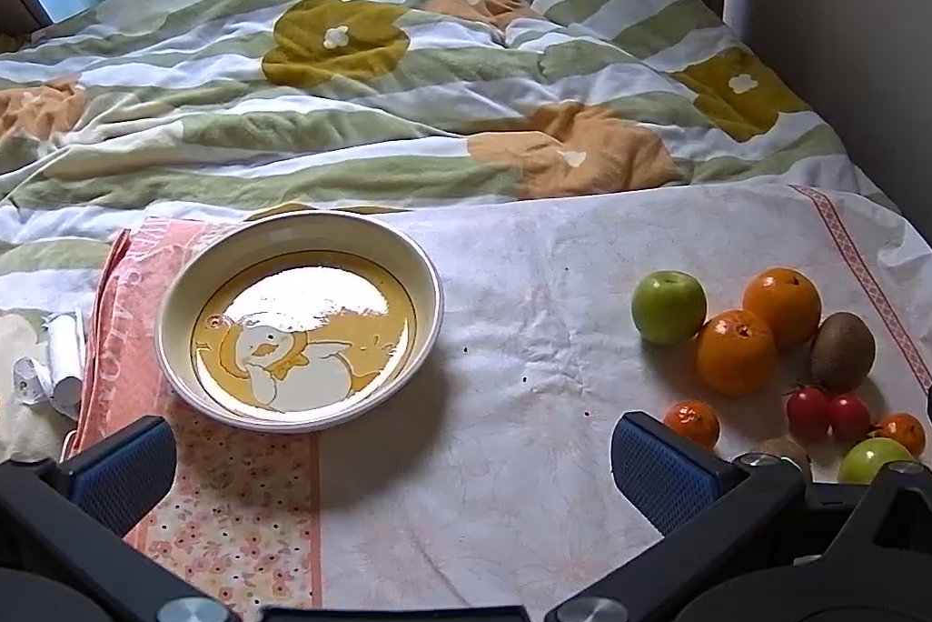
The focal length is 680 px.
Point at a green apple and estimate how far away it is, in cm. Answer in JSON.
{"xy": [668, 303], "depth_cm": 42.5}
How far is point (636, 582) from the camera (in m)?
0.068
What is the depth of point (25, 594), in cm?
6.0
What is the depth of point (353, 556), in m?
0.359
